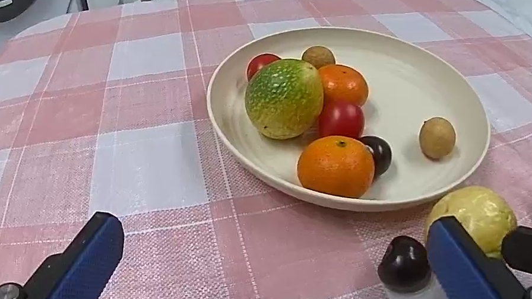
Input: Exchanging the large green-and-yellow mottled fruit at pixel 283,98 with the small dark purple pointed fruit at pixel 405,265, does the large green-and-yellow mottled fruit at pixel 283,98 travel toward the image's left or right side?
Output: right
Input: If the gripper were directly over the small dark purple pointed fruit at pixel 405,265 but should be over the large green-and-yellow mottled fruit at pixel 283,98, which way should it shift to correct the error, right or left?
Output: left
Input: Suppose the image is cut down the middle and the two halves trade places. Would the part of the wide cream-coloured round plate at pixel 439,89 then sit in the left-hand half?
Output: yes
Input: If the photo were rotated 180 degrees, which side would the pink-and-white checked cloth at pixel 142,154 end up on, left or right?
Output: right
